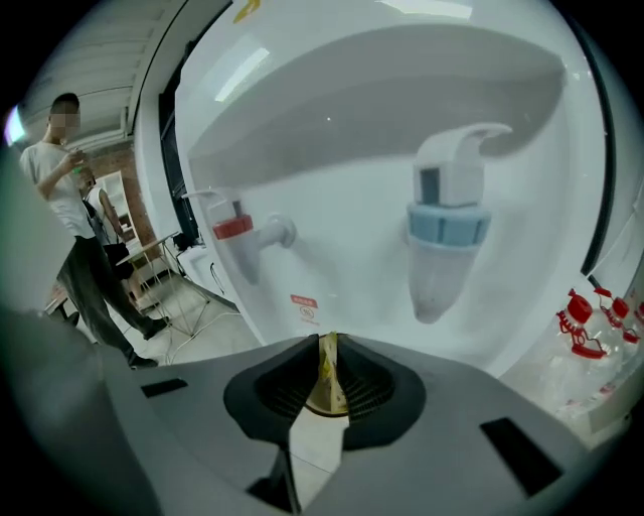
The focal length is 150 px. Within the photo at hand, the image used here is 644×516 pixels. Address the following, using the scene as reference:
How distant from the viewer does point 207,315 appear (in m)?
1.046

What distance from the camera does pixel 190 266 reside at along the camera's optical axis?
1.256 m

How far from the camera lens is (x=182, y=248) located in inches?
61.81

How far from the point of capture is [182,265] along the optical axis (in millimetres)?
1419

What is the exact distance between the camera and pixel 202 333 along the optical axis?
2.925 feet

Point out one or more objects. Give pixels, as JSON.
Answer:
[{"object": "red tap", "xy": [243, 231]}, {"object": "white water dispenser", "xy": [352, 203]}, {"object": "blue tap", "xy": [448, 217]}, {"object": "person", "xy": [75, 233]}]

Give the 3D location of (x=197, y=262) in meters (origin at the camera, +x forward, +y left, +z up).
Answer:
(1.119, 1.107, -0.031)

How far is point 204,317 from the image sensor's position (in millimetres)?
1029

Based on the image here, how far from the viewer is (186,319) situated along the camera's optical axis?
1.023 m

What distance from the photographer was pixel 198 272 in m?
1.191

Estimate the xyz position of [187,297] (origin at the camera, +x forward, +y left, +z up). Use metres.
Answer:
(1.309, 1.479, -0.423)
